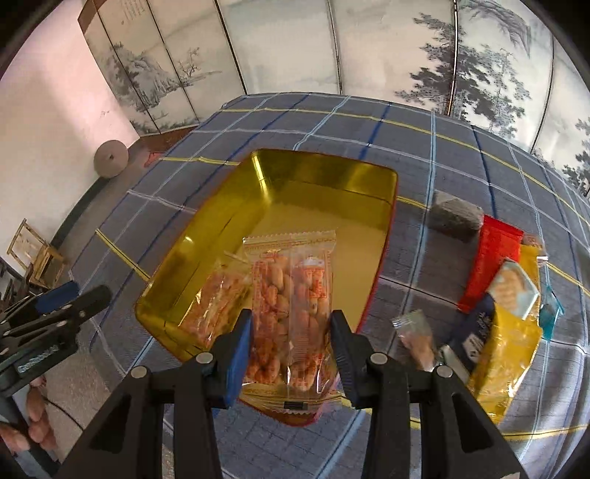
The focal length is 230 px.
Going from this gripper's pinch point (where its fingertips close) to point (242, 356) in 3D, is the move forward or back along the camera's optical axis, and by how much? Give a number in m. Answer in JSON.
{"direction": "back", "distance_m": 0.041}

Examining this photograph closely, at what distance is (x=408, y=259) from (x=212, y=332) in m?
0.191

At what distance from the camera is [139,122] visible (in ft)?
4.722

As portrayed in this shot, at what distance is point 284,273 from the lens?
0.122m

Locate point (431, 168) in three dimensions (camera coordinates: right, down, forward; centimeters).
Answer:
(20.3, -12.4, 26.4)

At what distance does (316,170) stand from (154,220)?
251 mm

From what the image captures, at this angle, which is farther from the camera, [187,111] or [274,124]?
[187,111]

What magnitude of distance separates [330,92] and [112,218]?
39.52 inches

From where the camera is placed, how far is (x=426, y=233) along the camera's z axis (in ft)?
0.692

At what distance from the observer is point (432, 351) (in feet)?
0.458

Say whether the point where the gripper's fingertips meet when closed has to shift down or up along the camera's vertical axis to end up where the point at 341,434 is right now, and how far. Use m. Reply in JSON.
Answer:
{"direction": "down", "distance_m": 0.101}

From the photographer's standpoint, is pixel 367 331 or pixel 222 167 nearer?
pixel 367 331

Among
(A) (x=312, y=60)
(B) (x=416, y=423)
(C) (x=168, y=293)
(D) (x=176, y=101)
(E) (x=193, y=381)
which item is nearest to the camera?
(E) (x=193, y=381)

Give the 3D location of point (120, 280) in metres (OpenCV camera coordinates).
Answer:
(-0.240, 0.036, 0.252)

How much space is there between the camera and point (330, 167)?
237mm

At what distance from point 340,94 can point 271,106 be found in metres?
0.599

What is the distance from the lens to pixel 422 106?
2.209 ft

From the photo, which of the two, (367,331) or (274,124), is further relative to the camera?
(274,124)

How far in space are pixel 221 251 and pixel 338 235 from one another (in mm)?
127

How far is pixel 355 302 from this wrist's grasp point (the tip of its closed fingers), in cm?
8.1

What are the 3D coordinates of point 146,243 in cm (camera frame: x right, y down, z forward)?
(-20.8, -1.6, 27.8)

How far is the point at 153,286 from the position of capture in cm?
18.0

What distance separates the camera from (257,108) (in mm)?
472

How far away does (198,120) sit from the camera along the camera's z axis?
1.275 m

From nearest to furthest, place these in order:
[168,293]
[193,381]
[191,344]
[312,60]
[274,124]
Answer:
[193,381], [191,344], [168,293], [274,124], [312,60]

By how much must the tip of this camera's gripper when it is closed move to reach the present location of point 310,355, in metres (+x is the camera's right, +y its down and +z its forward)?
(0.008, 0.013, -0.026)

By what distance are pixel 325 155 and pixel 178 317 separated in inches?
9.12
